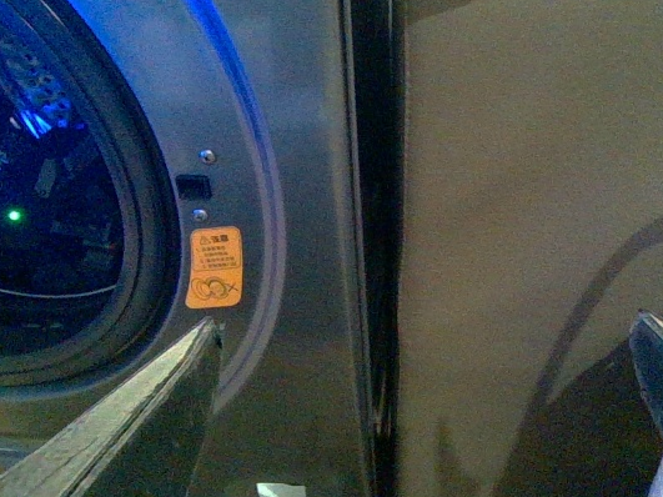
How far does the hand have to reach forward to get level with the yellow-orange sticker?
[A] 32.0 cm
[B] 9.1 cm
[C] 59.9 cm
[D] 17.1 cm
[D] 17.1 cm
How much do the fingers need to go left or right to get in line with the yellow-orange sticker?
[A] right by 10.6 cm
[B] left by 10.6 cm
[B] left by 10.6 cm
